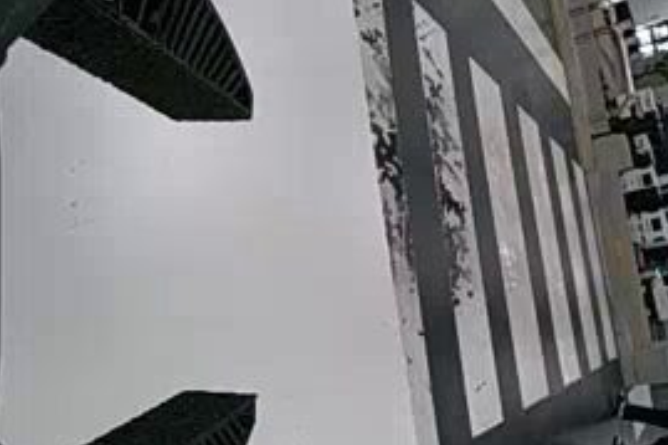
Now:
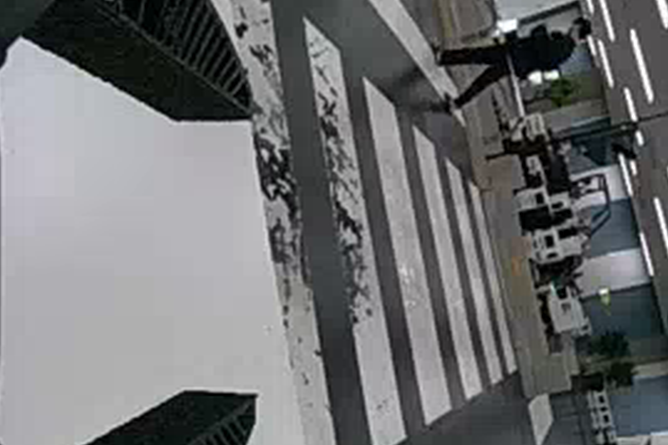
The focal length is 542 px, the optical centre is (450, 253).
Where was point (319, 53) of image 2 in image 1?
[426, 35]
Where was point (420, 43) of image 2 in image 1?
[527, 19]
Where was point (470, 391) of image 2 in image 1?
[568, 377]
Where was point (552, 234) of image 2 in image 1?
[659, 217]
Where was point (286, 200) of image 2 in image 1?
[393, 182]
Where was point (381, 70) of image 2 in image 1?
[486, 49]
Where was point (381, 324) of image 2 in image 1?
[481, 306]
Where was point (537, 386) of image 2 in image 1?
[638, 375]
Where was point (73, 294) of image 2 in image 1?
[212, 295]
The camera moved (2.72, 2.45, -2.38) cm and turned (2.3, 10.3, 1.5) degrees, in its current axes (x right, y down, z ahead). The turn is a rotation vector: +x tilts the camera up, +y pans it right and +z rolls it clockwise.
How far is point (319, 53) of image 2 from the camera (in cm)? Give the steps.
Match in image 1: (426, 35)
Lens distortion: small
With the camera's turn undone = (426, 35) rotated by (-2.3, -10.3, -1.5) degrees = (322, 57)
Shift in y = 57 - 53 = 4 px, too small to triangulate
Depth by eye ≈ 293.7 cm
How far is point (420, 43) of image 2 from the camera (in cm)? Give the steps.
Match in image 1: (527, 19)
Lens distortion: small
With the camera's turn undone = (527, 19) rotated by (-2.3, -10.3, -1.5) degrees = (423, 46)
Shift in x = 423 - 420 = 3 px, too small to triangulate
Depth by eye ≈ 549.3 cm
